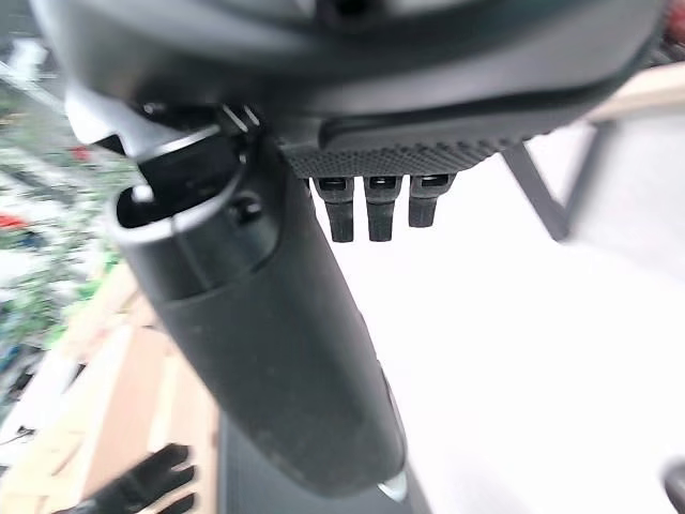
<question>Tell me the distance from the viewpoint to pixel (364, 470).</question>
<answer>9.7 cm.</answer>
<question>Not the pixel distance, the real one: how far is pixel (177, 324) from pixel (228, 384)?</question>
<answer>1.8 cm.</answer>
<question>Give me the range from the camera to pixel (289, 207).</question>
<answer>6.3 cm.</answer>
